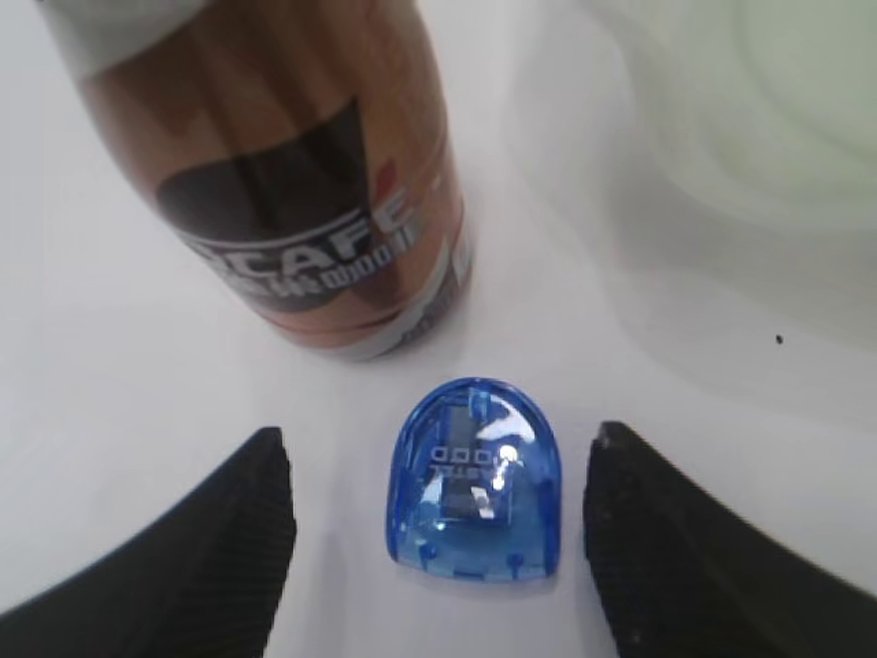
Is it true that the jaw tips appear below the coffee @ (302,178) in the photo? yes
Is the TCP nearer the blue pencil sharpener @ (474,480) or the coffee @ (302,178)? the blue pencil sharpener
